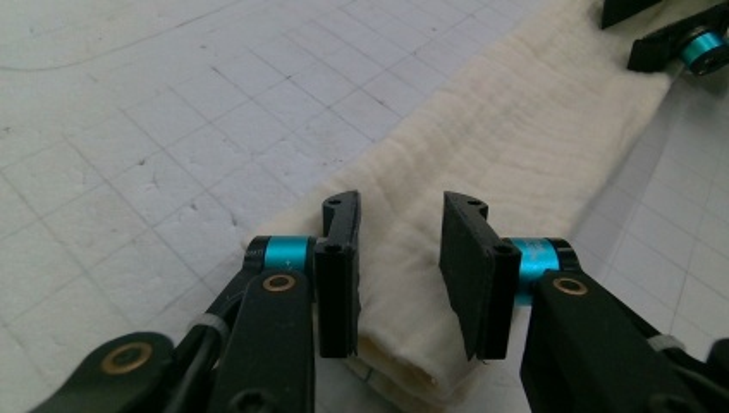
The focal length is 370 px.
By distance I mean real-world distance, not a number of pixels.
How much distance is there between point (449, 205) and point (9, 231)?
0.409ft

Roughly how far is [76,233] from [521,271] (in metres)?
0.122

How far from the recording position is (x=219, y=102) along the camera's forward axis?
0.481 ft

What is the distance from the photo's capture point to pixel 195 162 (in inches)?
5.10

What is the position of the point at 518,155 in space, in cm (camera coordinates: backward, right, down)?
(-15.0, 6.2, -2.0)

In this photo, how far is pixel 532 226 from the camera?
12.0cm

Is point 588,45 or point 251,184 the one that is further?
point 588,45

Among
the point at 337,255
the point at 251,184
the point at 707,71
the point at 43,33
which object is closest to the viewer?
the point at 337,255

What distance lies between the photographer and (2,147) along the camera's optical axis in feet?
0.396

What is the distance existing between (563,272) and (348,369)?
51 mm

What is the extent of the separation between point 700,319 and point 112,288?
0.619 feet

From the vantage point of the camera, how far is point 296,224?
0.341 ft

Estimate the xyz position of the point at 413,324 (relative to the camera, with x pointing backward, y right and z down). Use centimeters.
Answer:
(-9.1, 1.2, 2.9)

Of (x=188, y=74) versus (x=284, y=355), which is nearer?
(x=284, y=355)

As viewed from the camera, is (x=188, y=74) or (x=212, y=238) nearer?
(x=212, y=238)

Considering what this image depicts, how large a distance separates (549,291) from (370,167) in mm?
72

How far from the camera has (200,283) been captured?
4.23 inches

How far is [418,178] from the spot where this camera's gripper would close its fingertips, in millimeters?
24

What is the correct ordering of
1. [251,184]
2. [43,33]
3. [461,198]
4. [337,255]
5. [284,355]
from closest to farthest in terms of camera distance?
[284,355], [337,255], [461,198], [251,184], [43,33]

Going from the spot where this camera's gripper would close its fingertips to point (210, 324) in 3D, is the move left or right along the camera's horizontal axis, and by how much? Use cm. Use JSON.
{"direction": "left", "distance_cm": 3.6}

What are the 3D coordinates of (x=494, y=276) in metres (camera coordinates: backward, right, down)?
(-0.071, 0.025, 0.013)

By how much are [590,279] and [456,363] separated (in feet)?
0.116

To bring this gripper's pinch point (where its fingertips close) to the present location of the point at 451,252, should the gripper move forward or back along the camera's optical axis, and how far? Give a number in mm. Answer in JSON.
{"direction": "back", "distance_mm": 20}

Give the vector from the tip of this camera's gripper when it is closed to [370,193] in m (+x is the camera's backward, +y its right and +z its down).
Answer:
(-0.003, -0.008, -0.011)

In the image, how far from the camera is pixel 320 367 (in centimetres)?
8.9

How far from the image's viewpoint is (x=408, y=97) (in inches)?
6.54

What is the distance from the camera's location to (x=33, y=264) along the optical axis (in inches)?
4.05
